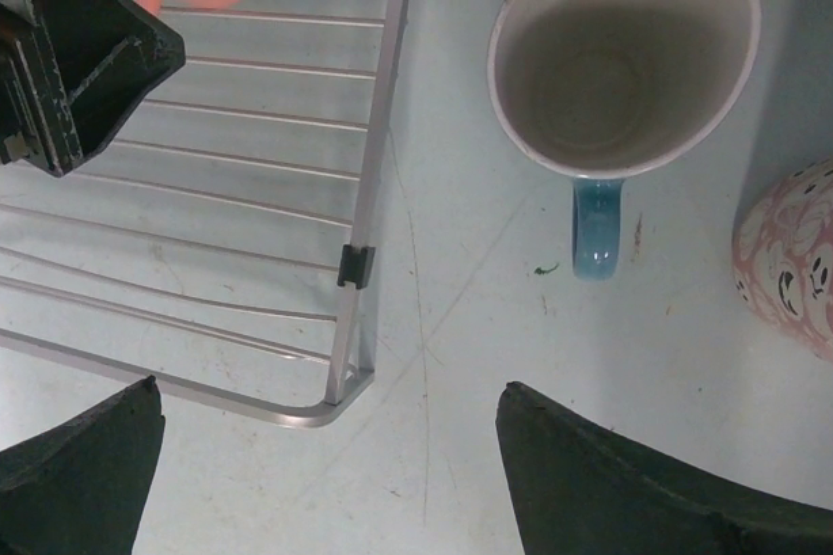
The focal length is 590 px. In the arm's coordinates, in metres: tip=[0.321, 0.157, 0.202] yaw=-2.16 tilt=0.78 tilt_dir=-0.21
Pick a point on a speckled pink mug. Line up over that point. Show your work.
Speckled pink mug: pixel (818, 236)
Where the gripper would land: (448, 297)
Gap right in the image ≈ 0.137 m
Gap up in the image ≈ 0.038 m
Image right, in the arm's axes = (cos(yaw), sin(yaw)) = (cos(-2.16), sin(-2.16)) = (-0.556, -0.831)
Image up, in the arm's axes = (-sin(yaw), cos(yaw)) = (0.831, -0.556)
Move = gap right × image right + gap up × image up = 0.137 × (-0.556, -0.831) + 0.038 × (0.831, -0.556) = (-0.045, -0.135) m
Target = tip + move = (0.321, 0.157) + (-0.045, -0.135) = (0.276, 0.022) m
Distance to move = √((-0.045)² + (-0.135)²) = 0.142 m
Lined up already (within 0.02 m)? 0.142 ≥ 0.02, so no
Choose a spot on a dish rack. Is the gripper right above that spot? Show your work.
Dish rack: pixel (159, 265)
Where the gripper would land: (448, 297)
Gap right in the image ≈ -0.189 m
Gap up in the image ≈ 0.012 m
Image right, in the arm's axes = (cos(yaw), sin(yaw)) = (cos(-2.16), sin(-2.16)) = (-0.556, -0.831)
Image up, in the arm's axes = (-sin(yaw), cos(yaw)) = (0.831, -0.556)
Move = gap right × image right + gap up × image up = -0.189 × (-0.556, -0.831) + 0.012 × (0.831, -0.556) = (0.115, 0.150) m
Target = tip + move = (0.321, 0.157) + (0.115, 0.150) = (0.436, 0.307) m
Distance to move = √(0.115² + 0.150²) = 0.189 m
Lined up (within 0.02 m)? 0.189 ≥ 0.02, so no
